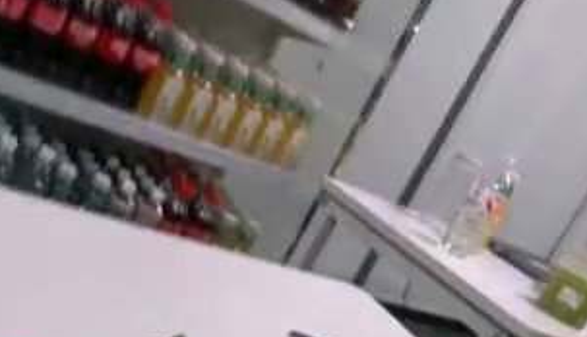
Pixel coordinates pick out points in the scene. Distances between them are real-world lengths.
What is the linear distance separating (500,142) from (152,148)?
5.860ft

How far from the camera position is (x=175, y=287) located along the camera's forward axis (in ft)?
1.647

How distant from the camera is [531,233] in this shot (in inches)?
128.54

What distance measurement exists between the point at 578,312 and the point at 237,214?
30.59 inches

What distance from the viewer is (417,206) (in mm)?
2784

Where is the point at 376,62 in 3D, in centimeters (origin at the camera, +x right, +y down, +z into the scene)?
(18.5, -24.1, 151.8)

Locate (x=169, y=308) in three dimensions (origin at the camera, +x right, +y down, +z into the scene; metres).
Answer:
(-0.094, 0.105, 0.466)

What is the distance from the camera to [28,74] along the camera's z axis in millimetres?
1143

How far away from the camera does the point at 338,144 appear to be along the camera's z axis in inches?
60.16

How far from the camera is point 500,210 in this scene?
1.344m

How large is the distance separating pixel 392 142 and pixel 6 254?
2257 mm

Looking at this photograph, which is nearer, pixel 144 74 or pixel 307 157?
pixel 144 74

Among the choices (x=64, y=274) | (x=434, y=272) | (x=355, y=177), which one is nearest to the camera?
(x=64, y=274)

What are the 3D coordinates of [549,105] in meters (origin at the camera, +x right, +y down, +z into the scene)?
(1.094, -0.268, 2.940)

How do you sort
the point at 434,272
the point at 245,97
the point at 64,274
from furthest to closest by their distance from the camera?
the point at 245,97
the point at 434,272
the point at 64,274

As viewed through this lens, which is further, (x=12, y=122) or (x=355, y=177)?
(x=355, y=177)

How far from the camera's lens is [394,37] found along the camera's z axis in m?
1.501

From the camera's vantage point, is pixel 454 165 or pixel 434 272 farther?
pixel 454 165

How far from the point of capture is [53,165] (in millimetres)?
1281

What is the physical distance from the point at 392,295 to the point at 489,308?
76.98 inches

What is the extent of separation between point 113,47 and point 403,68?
144.2 centimetres

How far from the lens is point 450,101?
2.650 meters
